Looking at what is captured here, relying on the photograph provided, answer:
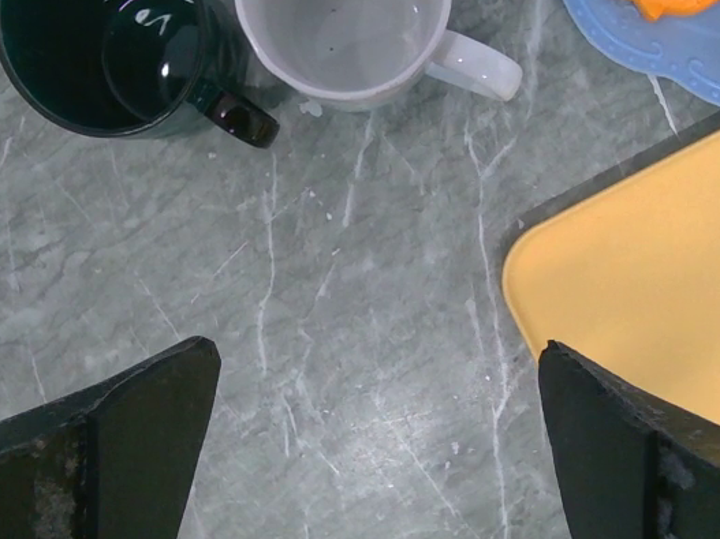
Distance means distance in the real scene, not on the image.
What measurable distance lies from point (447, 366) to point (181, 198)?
18.6cm

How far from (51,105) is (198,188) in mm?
96

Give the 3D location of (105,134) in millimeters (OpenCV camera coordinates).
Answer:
(-108, -57, 259)

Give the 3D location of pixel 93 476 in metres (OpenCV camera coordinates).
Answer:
(-0.041, 0.032, 0.093)

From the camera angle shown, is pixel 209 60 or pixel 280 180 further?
pixel 280 180

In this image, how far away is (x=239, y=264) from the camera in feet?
1.16

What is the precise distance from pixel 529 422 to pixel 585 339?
6.3 cm

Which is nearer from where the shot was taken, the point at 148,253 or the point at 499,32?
the point at 499,32

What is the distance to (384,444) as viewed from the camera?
368mm

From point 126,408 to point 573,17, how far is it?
0.29 metres

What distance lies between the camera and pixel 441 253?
345 millimetres

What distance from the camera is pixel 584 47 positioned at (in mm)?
320

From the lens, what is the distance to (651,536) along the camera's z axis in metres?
0.08

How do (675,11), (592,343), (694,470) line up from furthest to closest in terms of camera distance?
(592,343) > (675,11) > (694,470)

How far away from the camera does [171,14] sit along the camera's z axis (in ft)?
1.07

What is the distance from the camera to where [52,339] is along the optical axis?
1.212 ft

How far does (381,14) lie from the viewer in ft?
1.05

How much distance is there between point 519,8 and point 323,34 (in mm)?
108

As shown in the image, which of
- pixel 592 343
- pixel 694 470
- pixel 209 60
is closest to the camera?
pixel 694 470

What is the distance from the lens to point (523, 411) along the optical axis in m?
0.36

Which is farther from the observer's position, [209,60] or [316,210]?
[316,210]

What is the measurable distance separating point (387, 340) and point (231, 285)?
0.10 m

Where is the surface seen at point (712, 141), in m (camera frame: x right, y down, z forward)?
(0.201, -0.073, 0.322)
